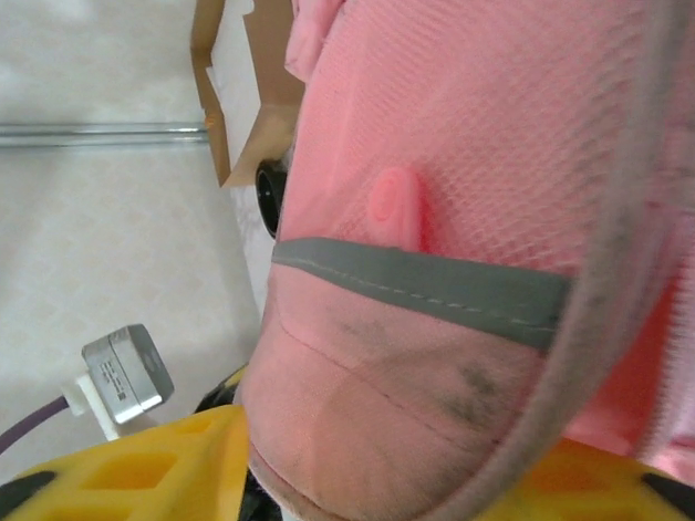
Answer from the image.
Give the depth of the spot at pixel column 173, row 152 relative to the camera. approximately 80.4cm
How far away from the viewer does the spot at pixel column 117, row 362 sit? approximately 20.7cm
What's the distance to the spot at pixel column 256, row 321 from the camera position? approximately 79.7cm
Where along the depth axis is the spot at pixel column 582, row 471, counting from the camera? approximately 6.6cm
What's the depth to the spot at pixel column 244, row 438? approximately 9.1cm
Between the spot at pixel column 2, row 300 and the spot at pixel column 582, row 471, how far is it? approximately 78.6cm
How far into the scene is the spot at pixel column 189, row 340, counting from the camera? approximately 73.9cm
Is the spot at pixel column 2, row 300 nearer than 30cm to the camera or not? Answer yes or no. no
